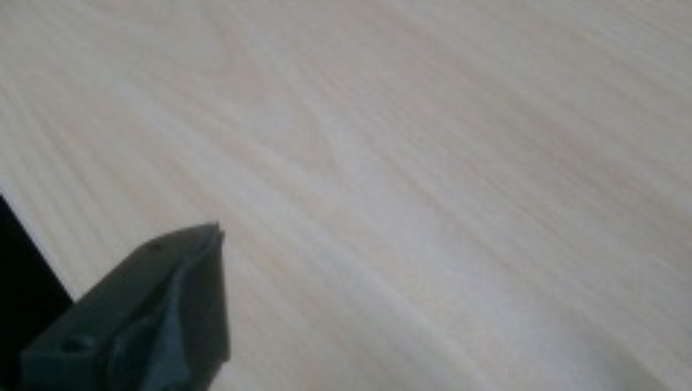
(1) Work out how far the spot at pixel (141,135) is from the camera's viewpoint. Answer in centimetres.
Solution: 17 centimetres
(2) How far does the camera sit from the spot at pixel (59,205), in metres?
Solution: 0.17 metres
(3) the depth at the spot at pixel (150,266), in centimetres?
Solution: 8 centimetres
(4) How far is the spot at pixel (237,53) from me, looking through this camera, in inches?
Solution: 7 inches
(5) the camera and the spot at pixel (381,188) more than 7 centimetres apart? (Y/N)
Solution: Y
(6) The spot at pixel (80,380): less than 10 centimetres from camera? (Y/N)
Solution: Y
